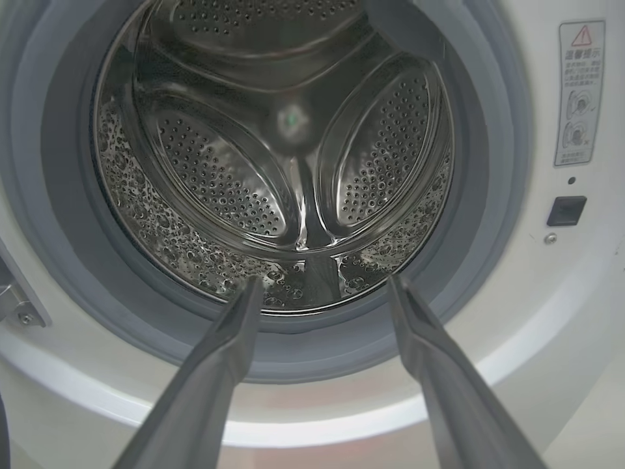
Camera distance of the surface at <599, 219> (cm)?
18.7 centimeters.
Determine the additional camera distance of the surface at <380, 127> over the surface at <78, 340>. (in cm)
28.3 centimeters.
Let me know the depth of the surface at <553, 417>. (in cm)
28.4 centimeters.
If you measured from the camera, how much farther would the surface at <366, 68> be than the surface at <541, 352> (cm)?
26.0 centimeters.
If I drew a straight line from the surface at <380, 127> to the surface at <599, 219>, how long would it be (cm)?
39.3 centimeters.
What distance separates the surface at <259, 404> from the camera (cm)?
28.0 centimeters.
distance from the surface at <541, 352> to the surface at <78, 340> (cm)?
36.6 centimeters.
